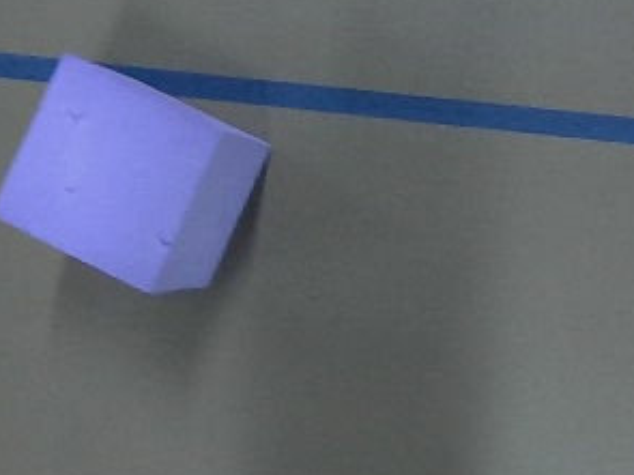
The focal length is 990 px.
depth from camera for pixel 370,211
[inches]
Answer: It's 15.1in away.
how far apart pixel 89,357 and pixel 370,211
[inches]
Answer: About 4.9in apart.
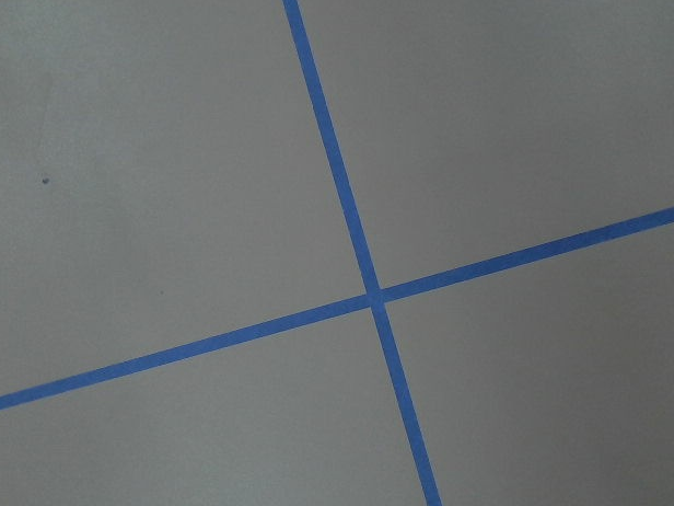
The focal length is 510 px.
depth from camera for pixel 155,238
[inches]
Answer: It's 14.9in away.
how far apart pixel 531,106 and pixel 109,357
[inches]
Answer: About 14.0in apart.
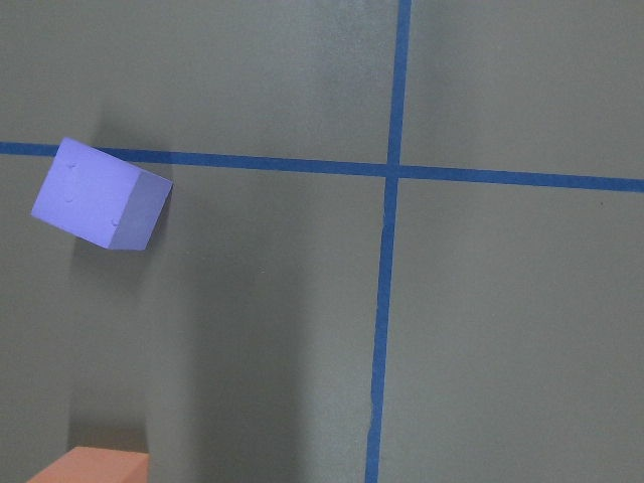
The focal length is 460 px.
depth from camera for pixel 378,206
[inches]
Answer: It's 14.6in away.
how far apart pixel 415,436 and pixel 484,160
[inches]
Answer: About 8.8in apart.
